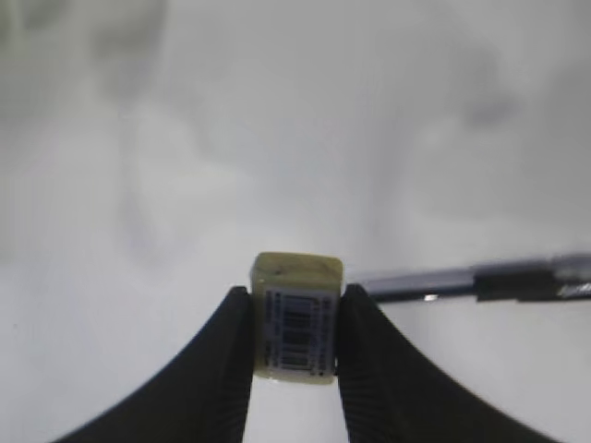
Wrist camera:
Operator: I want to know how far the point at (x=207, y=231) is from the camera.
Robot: Around 0.209 meters.
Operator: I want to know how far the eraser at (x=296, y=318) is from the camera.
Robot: Around 0.109 meters.
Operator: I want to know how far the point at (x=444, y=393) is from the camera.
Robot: Around 0.071 meters.
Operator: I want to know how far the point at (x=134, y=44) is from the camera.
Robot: Around 0.197 meters.
